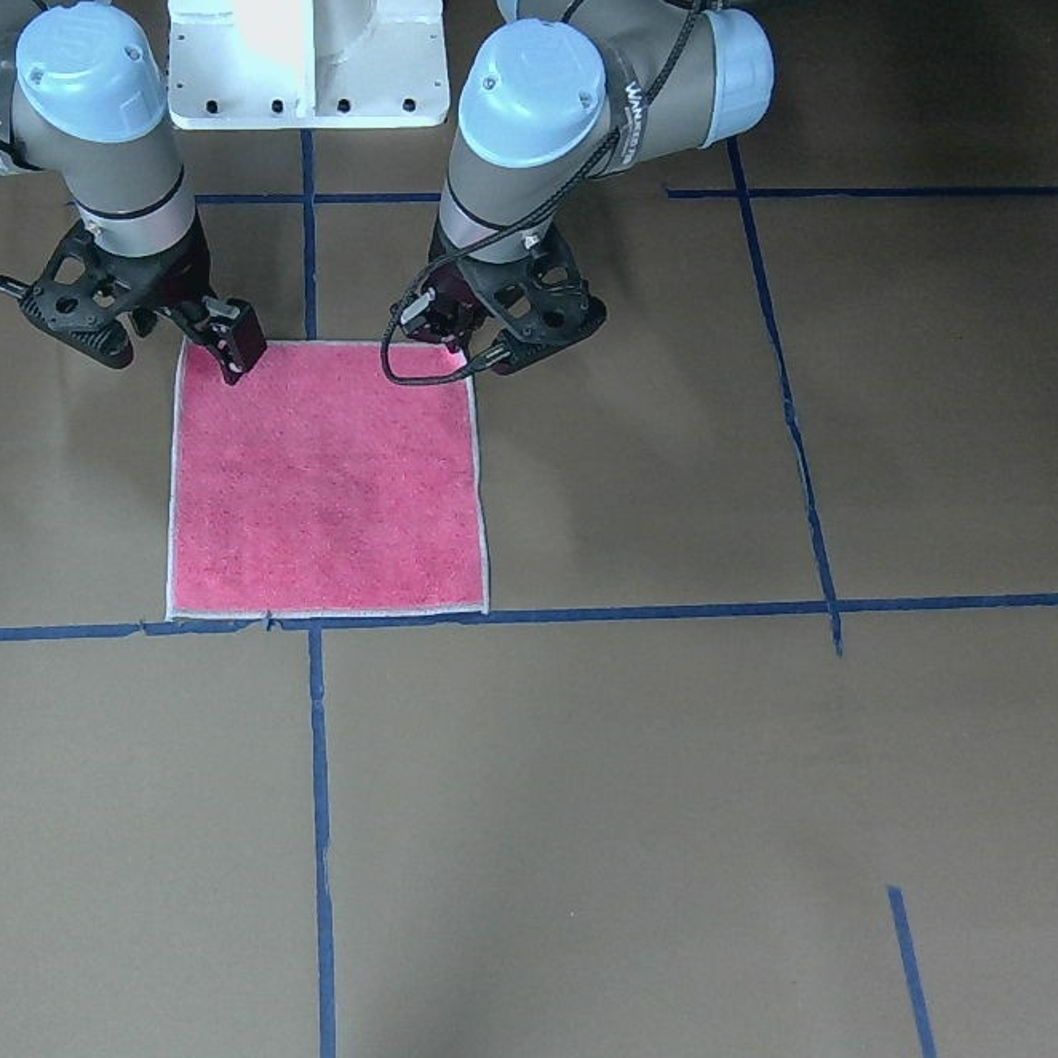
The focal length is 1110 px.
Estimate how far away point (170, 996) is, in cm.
72.4
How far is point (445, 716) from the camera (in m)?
0.811
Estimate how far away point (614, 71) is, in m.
0.630
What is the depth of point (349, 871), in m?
0.761
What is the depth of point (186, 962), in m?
0.732
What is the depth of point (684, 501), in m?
0.886
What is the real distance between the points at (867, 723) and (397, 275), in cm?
51.9
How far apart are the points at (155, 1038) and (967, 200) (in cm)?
97.2
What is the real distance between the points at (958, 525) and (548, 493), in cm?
32.8
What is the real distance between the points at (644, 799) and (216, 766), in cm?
30.5
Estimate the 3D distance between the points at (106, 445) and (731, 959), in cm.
59.4
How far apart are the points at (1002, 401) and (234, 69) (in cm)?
73.9
